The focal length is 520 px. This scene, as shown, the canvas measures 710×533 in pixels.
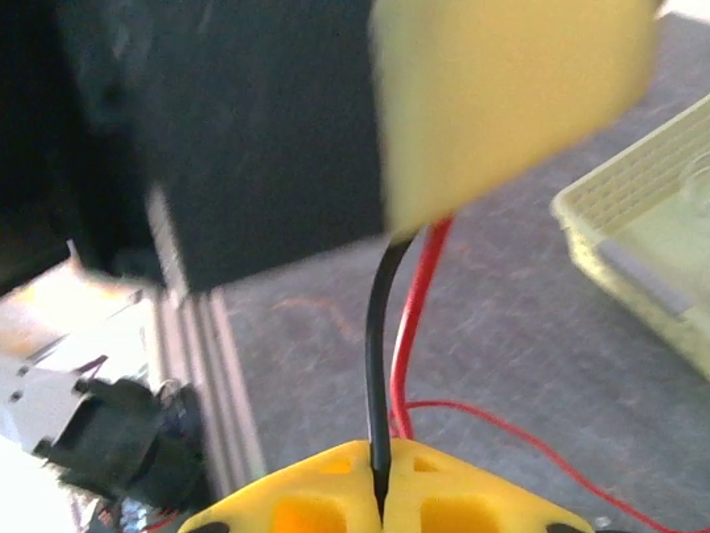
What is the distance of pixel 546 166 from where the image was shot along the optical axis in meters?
0.57

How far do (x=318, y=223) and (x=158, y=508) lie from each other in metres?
0.48

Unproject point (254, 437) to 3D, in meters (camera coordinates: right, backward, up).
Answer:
(-0.096, -0.496, -0.164)

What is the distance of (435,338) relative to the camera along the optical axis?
482 mm

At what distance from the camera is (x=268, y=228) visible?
0.195 feet

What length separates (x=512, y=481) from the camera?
1.226 ft

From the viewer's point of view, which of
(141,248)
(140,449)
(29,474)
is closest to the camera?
(141,248)

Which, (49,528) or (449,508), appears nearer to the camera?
(449,508)

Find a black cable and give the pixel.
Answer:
(379, 357)

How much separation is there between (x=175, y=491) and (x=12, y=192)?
17.21 inches

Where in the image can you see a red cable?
(414, 317)

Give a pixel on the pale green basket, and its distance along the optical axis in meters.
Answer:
(644, 271), 0.344 meters

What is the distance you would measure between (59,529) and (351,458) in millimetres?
576

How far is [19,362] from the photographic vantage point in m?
0.38

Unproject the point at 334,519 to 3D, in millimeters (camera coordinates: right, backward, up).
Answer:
(-3, -72, -36)

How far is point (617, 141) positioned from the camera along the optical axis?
1.795ft

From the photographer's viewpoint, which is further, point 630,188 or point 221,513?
point 630,188

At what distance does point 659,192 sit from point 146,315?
61.3 cm

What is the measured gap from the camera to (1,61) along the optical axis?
0.07 meters

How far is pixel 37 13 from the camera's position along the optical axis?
0.06m
